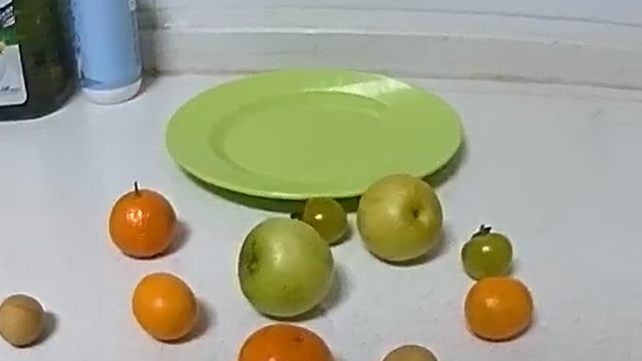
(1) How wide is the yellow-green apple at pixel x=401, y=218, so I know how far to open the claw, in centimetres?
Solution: 4.9
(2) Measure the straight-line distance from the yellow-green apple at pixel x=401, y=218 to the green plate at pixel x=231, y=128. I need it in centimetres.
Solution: 21.6
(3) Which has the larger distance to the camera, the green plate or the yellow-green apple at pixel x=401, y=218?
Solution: green plate
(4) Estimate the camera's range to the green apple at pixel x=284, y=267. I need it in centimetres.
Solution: 34.0
